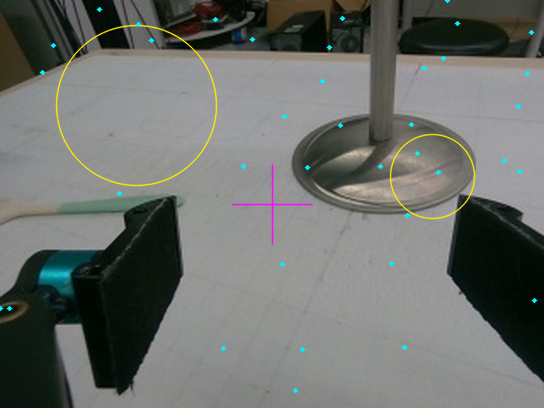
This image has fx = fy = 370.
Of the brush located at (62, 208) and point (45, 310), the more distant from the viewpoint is the brush located at (62, 208).
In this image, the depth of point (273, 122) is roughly 387 millimetres.
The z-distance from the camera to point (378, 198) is 267 millimetres.
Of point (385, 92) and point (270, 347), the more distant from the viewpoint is point (385, 92).
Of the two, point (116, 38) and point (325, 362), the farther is point (116, 38).
